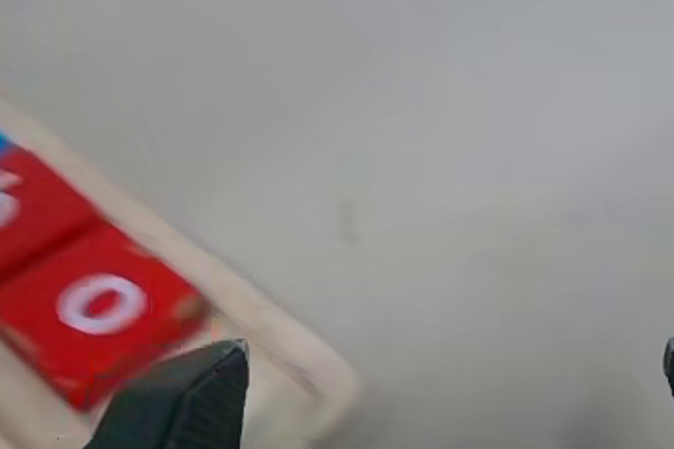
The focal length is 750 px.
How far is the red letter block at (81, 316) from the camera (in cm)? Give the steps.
Actual size ~ 3.1 cm
Edge pixels: (25, 358), (159, 260)
Apparent size = sqrt((159 - 25)**2 + (358 - 260)**2) = 166 px
Distance from the camera = focal length * actual size / apparent size = 750 * 3.1 / 166 = 14.0 cm
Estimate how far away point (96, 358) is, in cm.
13.8
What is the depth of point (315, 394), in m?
0.142
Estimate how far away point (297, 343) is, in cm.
14.9
